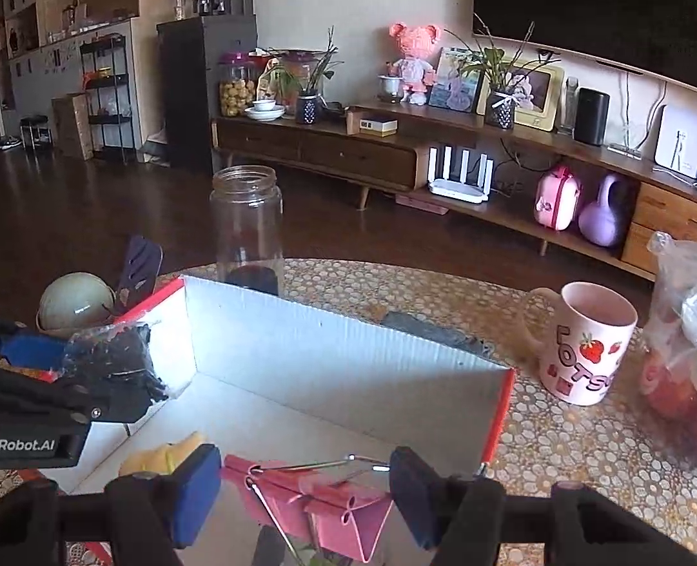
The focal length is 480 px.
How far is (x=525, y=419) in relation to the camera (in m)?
0.40

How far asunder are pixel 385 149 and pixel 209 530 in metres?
1.73

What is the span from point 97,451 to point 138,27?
9.254ft

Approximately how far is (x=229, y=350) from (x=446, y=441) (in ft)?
0.64

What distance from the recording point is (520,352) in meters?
0.48

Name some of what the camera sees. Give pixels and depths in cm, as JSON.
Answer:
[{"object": "bag", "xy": [112, 354], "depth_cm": 19.8}, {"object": "box", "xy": [331, 367], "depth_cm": 35.7}]

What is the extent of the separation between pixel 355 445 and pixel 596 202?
4.795 ft

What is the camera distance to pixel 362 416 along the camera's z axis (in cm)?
36.5

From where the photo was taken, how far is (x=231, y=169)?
419 mm

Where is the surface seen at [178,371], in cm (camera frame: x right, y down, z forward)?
(-15.1, 7.7, 40.5)

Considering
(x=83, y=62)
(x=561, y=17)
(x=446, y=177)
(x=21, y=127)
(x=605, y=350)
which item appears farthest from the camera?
(x=21, y=127)

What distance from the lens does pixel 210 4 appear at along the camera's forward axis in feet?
7.15

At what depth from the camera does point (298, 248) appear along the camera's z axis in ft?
5.68

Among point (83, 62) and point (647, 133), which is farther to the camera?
point (83, 62)

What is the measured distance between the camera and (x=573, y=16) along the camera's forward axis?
56.37 inches

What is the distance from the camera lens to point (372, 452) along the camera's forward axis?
1.171ft

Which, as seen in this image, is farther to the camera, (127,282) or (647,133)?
(647,133)

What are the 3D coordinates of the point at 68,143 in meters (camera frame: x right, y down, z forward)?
(-2.020, -1.097, 3.021)
